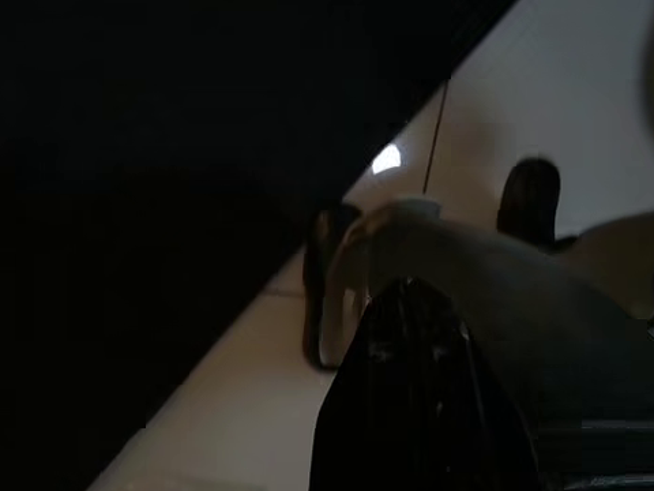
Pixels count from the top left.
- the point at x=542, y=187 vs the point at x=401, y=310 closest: point at x=401, y=310
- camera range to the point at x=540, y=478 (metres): 0.069
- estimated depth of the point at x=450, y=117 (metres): 0.601
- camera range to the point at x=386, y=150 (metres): 0.588
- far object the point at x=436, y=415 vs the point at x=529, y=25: point at x=529, y=25
